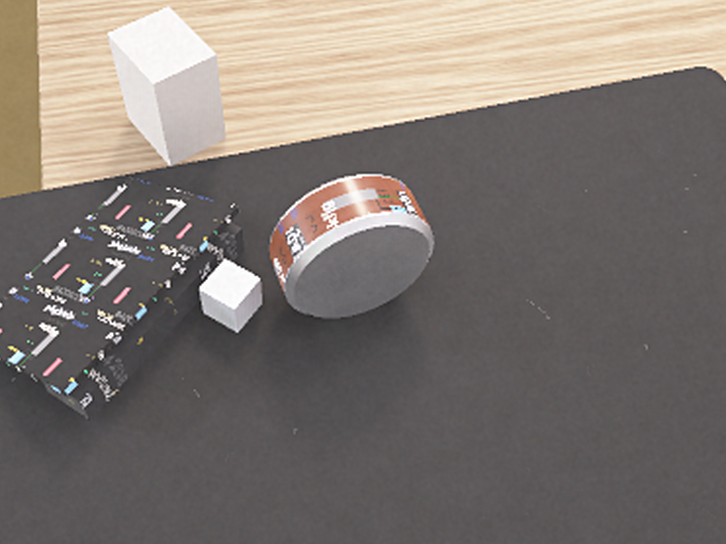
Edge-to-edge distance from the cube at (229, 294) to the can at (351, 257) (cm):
1
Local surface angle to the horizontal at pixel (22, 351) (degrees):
19
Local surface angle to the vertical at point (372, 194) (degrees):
77
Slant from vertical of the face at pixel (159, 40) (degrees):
90
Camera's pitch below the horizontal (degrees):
54
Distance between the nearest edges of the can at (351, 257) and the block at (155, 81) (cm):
12
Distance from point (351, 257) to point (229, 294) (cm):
7
